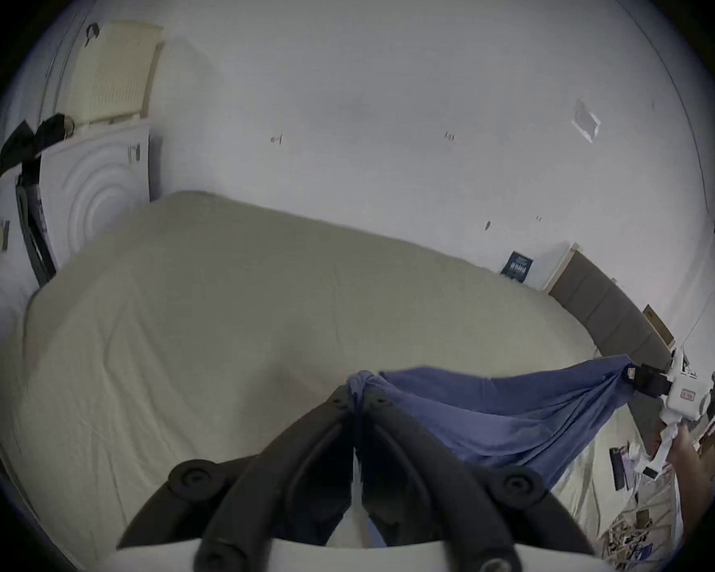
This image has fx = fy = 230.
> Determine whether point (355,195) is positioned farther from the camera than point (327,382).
Yes
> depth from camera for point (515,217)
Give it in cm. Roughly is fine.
89 cm
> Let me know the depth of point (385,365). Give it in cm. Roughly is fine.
39 cm
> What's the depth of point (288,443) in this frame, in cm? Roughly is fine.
6 cm
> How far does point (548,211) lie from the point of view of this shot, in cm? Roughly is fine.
85 cm
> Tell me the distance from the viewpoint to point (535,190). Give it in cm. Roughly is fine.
80 cm
